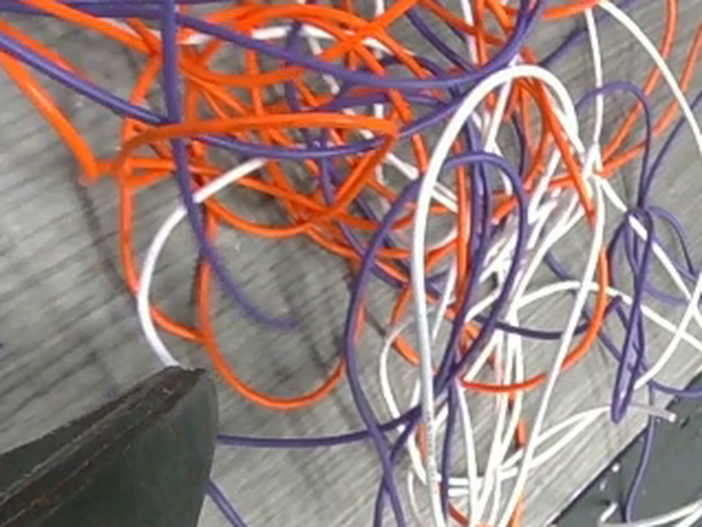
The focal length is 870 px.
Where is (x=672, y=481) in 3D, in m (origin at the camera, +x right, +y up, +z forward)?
(0.109, -0.074, 0.281)

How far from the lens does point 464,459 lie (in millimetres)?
225

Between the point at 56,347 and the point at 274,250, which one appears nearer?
the point at 56,347

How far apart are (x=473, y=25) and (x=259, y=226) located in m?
0.069

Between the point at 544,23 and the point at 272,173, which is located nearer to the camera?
the point at 272,173

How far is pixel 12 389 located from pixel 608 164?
0.534 feet

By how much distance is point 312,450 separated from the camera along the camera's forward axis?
0.668 feet

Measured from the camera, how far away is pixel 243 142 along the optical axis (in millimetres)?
169

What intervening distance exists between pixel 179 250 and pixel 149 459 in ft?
0.210

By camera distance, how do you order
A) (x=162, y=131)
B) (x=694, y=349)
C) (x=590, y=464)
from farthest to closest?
1. (x=694, y=349)
2. (x=590, y=464)
3. (x=162, y=131)

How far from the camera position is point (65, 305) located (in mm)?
170

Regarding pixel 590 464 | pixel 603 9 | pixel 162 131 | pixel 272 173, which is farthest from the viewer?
pixel 590 464

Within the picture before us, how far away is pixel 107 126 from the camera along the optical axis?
0.170m

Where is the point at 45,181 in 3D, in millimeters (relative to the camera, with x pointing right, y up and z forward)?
(-54, 15, 165)

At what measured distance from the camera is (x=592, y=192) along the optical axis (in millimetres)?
229

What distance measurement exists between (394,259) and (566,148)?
4.8 cm

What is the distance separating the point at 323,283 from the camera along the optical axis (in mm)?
199

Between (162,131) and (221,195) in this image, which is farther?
(221,195)

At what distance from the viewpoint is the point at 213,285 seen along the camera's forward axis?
7.29 inches

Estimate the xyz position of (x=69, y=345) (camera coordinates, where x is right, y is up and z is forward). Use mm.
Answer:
(-52, -15, 171)

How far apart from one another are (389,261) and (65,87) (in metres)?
0.077

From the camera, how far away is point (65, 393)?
0.564 ft

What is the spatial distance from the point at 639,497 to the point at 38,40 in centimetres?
21.8
